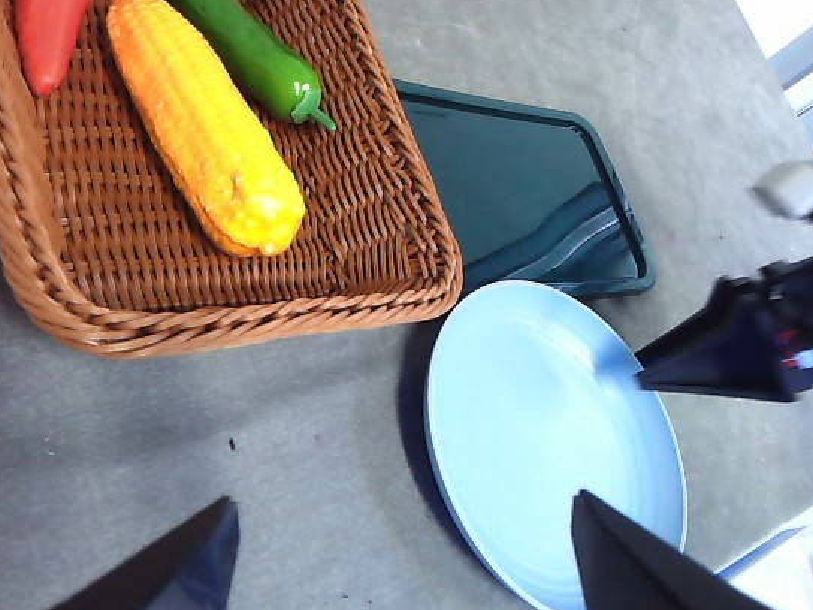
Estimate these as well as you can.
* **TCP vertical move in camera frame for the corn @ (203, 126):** up
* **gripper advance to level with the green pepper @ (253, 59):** 272 mm
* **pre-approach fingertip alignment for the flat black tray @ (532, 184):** right: 93 mm; up: 8 mm
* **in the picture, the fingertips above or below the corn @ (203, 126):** below
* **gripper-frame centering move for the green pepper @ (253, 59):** left: 79 mm; up: 88 mm
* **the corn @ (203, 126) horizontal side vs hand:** left
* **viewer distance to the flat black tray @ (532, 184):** 512 mm
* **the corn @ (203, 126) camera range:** 292 mm
